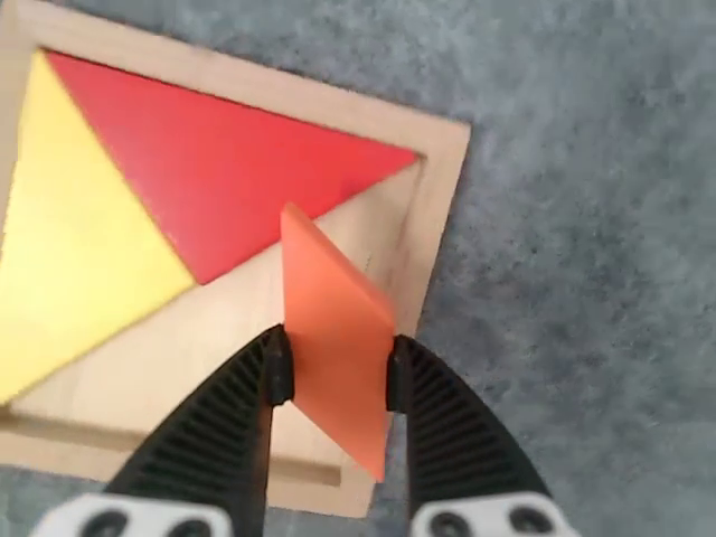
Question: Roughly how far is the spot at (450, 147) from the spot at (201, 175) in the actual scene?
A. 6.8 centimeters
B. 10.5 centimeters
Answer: A. 6.8 centimeters

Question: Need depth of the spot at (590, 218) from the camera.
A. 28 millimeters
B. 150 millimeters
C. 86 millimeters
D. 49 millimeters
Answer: B. 150 millimeters

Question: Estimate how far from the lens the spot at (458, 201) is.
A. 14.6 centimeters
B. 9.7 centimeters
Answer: A. 14.6 centimeters

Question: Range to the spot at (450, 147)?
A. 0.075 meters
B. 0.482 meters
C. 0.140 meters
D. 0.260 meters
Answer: C. 0.140 meters

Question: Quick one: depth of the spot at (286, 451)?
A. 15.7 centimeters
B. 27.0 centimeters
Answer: A. 15.7 centimeters

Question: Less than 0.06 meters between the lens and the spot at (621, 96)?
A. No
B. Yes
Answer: A. No

